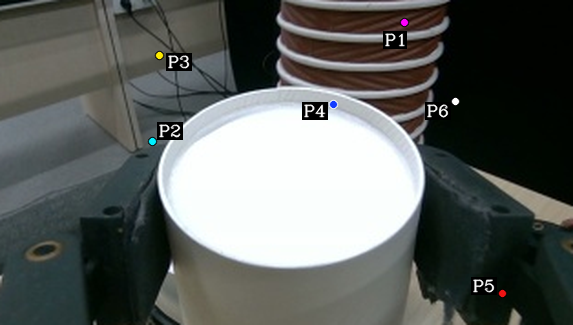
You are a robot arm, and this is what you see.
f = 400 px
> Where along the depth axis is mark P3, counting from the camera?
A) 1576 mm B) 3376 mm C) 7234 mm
A
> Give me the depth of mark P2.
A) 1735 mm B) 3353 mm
A
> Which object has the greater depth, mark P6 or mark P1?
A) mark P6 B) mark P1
A
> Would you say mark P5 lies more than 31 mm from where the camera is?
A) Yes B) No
A
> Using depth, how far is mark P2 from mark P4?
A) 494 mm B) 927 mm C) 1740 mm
C
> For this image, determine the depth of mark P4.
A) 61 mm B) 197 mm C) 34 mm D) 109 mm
D
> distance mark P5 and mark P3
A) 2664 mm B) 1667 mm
B
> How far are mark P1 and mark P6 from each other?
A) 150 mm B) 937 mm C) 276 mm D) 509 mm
B
